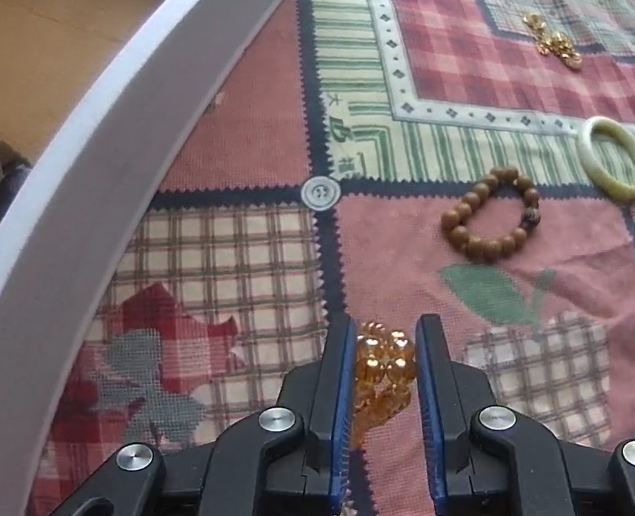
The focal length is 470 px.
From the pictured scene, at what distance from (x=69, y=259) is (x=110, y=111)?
0.213ft

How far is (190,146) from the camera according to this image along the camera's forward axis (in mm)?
275

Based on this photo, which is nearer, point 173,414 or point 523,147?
point 173,414

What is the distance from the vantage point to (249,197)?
0.270 m

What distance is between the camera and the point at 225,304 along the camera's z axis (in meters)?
0.246

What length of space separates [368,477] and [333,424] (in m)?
0.165

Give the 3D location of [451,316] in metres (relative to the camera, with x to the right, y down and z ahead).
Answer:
(0.077, 0.035, 0.263)

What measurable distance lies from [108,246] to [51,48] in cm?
17.9

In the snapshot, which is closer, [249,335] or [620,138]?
[249,335]

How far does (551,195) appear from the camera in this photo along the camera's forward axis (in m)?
0.307

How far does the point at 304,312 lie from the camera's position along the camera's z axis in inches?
9.89

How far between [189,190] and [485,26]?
29.8cm

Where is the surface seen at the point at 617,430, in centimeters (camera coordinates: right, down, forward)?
(18.8, 11.9, 24.4)

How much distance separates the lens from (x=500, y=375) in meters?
0.255

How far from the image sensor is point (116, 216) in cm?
21.9

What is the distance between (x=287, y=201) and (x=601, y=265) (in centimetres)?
22.5

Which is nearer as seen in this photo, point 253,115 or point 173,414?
point 173,414

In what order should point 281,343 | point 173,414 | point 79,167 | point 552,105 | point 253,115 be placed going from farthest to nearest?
point 552,105, point 253,115, point 281,343, point 173,414, point 79,167

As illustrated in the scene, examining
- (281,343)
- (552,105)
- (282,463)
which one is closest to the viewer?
(282,463)

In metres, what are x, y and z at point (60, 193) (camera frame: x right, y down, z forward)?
(-0.097, -0.021, 0.155)

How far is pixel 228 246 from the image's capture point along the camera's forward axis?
25.8 centimetres

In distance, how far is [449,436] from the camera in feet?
0.243

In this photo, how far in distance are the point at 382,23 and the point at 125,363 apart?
308mm
